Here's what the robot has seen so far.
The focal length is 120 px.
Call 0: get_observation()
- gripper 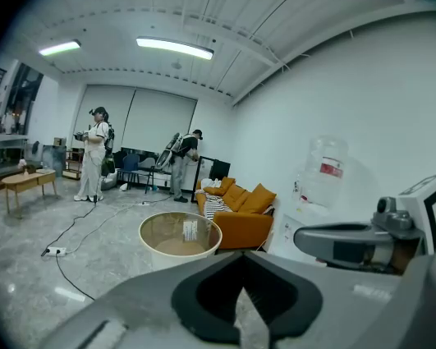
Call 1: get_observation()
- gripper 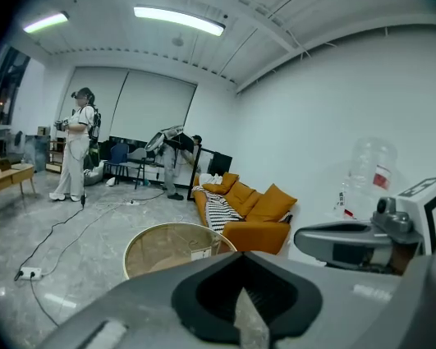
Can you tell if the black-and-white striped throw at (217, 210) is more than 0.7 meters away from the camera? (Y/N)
Y
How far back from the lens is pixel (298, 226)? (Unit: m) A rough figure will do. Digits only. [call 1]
0.9
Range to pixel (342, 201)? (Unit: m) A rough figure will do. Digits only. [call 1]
0.4
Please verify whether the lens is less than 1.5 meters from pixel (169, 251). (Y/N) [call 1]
Y
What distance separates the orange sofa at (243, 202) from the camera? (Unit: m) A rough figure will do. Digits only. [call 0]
1.5
